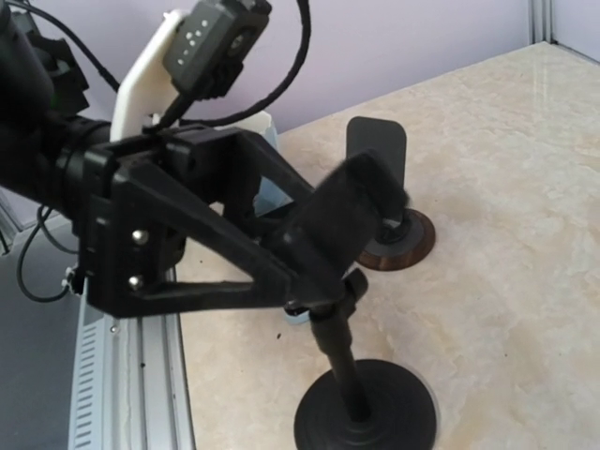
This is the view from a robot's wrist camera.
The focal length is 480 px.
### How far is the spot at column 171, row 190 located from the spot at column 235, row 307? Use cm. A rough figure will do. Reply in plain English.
Straight-line distance, the spot at column 171, row 190 to the spot at column 235, row 307: 5 cm.

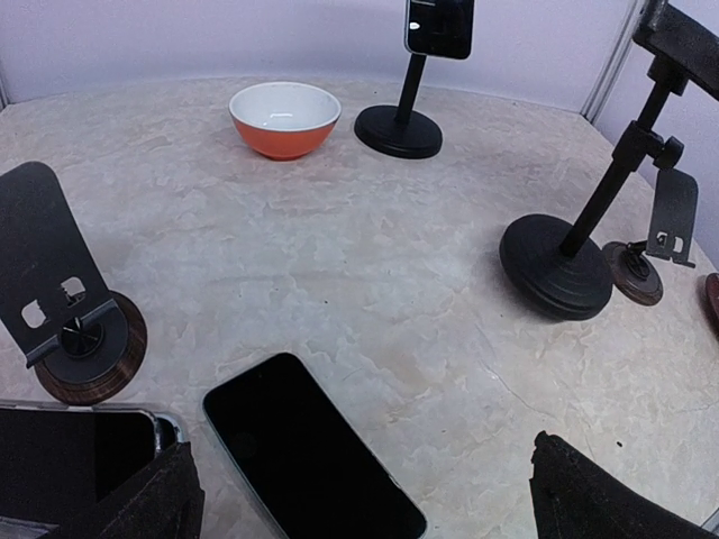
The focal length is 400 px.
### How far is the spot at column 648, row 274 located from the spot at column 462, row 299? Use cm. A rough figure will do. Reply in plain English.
Straight-line distance, the spot at column 648, row 274 to the spot at column 462, row 299: 26 cm.

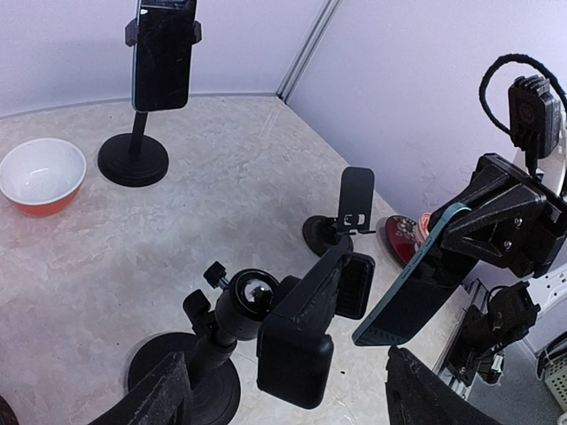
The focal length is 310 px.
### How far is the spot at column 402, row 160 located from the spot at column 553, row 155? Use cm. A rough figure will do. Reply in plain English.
Straight-line distance, the spot at column 402, row 160 to the spot at column 553, row 155: 56 cm.

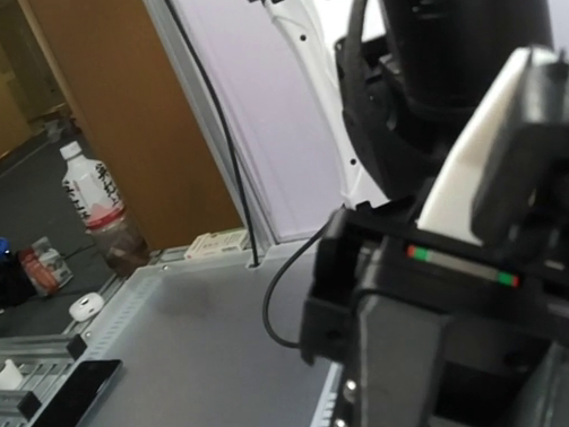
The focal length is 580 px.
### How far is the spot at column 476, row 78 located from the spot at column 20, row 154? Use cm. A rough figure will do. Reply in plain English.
Straight-line distance, the spot at column 476, row 78 to the spot at column 20, row 154: 650 cm.

